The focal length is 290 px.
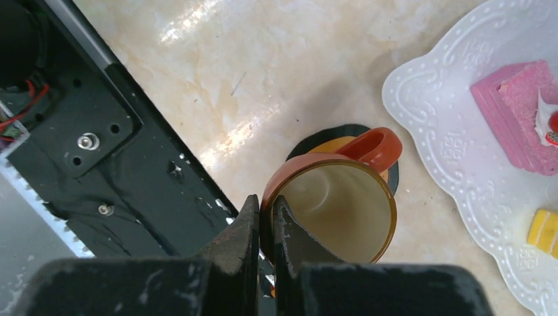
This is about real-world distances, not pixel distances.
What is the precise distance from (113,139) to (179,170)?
0.051 metres

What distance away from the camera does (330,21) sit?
0.195 m

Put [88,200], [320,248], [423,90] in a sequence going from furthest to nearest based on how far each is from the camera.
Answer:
[88,200] → [423,90] → [320,248]

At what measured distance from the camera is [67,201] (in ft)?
0.733

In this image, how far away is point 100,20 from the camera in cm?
20.2

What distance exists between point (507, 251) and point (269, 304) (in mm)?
183

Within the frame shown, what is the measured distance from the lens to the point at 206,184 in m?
0.222

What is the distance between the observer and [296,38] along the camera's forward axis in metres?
0.199

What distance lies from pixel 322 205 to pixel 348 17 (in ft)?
0.413

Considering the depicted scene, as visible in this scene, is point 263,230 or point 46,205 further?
point 46,205

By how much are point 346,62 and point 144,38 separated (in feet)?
0.468

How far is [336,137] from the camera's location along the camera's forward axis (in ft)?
0.687

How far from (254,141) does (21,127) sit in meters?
0.178

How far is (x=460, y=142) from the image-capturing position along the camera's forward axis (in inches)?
7.92

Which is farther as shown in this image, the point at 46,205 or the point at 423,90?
the point at 46,205

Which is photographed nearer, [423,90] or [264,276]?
[264,276]

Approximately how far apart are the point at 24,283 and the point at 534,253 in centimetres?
40.9

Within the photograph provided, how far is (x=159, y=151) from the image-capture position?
0.715 ft

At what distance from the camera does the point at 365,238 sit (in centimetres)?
14.2

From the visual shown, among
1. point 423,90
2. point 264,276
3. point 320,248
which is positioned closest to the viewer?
point 320,248

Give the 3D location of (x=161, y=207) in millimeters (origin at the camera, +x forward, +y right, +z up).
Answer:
(226, -92, -39)

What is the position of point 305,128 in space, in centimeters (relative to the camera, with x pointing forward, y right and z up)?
(21.0, 1.9, 2.1)

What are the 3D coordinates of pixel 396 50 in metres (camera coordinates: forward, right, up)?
(0.197, 0.079, 0.073)
